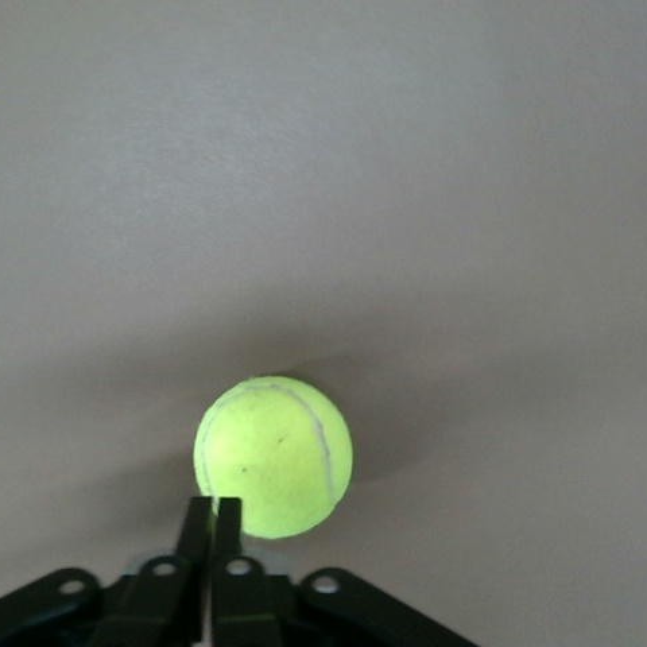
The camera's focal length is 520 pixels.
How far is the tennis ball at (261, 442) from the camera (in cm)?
19.9
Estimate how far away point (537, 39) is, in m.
0.23
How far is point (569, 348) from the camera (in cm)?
24.9
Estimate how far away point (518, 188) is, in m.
0.24
